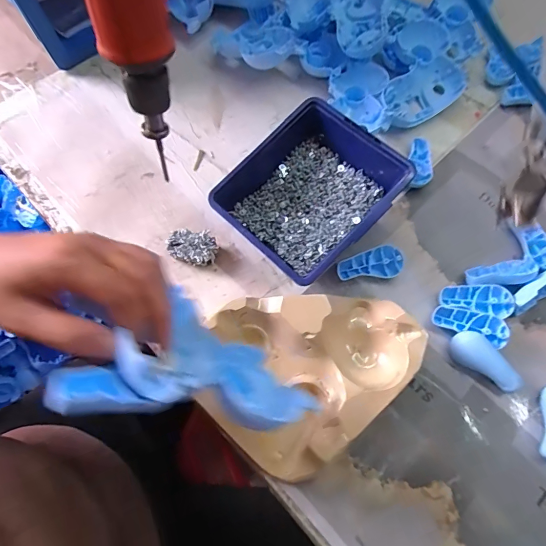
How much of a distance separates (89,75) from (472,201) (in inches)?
21.28

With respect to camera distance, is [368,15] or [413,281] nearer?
[413,281]

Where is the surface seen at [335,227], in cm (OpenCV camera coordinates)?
(6.7, -4.9, 41.6)

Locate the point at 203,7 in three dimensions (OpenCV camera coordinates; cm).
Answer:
(-9.8, -37.7, 54.5)

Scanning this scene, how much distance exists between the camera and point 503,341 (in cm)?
37.0

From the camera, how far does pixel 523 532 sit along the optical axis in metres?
0.324

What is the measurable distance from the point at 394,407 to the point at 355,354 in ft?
0.204

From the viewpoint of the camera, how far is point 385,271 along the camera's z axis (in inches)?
16.16

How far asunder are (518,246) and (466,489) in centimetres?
25.2

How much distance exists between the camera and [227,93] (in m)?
0.528

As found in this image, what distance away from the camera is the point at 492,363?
36.5 cm

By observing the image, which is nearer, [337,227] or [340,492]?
[340,492]

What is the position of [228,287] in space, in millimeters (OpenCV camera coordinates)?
(-48, 16, 417)

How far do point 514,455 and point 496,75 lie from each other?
0.455m

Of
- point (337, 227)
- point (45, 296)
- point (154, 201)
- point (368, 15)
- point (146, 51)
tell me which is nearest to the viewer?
point (146, 51)

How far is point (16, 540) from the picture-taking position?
22.5 cm

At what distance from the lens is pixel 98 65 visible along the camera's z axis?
55.2cm

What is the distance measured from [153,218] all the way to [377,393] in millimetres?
312

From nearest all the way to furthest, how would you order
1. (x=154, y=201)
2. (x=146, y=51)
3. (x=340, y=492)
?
(x=146, y=51) → (x=340, y=492) → (x=154, y=201)

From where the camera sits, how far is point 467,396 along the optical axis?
1.202 feet

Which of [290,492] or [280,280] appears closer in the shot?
[290,492]

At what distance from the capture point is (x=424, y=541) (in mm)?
322
